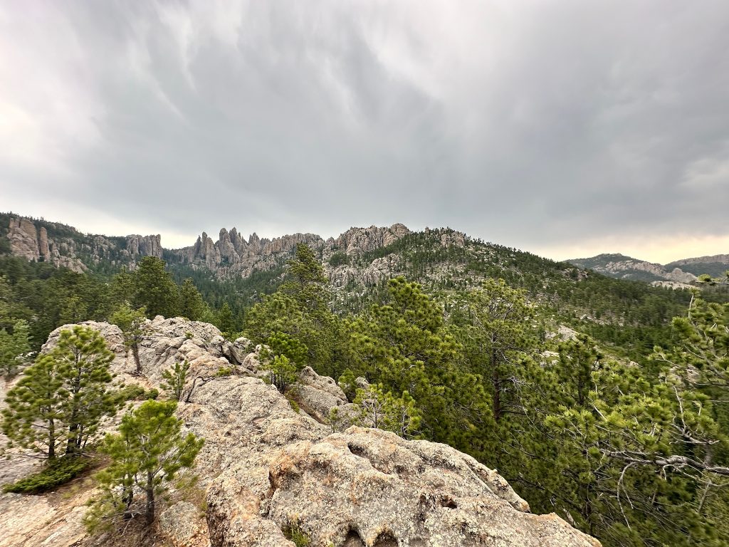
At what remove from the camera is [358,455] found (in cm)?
793

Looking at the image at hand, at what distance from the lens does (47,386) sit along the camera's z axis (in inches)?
415

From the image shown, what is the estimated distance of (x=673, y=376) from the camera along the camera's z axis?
8891mm

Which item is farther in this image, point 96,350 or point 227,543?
point 96,350

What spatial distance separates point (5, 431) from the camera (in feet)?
31.1

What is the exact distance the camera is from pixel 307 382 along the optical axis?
22.4 meters

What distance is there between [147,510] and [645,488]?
53.3 ft

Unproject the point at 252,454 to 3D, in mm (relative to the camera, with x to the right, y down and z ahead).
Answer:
(-4210, 6803, 9984)

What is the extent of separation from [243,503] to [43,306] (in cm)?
7374

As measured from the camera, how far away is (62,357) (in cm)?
1139

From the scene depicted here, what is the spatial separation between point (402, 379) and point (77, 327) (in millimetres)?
15003

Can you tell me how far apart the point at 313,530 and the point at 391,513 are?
1.73 metres

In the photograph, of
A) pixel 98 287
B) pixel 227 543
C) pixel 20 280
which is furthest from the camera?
pixel 20 280

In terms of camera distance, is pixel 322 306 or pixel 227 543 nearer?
pixel 227 543

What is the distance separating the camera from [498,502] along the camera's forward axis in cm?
632

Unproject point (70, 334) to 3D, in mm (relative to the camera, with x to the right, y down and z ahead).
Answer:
(-12817, 2650, 11578)

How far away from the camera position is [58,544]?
6973 millimetres

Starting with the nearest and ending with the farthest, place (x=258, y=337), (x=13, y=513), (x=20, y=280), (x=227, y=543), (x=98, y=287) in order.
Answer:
(x=227, y=543) → (x=13, y=513) → (x=258, y=337) → (x=98, y=287) → (x=20, y=280)

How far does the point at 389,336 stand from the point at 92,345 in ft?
46.8

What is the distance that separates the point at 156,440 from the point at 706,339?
1584 cm

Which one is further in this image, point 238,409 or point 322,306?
point 322,306

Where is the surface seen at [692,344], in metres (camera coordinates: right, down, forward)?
(9.73, 2.10, 7.89)

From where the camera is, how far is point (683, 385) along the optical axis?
846 centimetres
